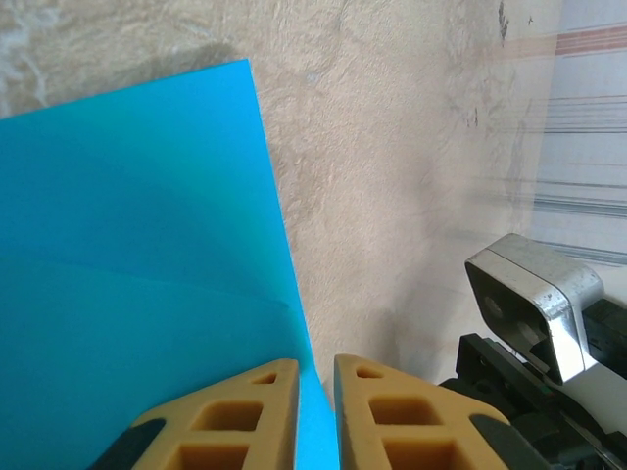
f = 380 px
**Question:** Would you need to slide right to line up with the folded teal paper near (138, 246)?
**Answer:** No

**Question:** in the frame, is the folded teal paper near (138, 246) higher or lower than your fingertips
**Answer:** The folded teal paper near (138, 246) is higher in the frame.

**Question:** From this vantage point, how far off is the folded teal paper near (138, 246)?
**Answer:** That's 6.2 cm.

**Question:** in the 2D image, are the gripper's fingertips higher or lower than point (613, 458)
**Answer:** The gripper's fingertips are higher in the 2D image.

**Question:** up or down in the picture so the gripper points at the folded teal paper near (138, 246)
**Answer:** The answer is up.

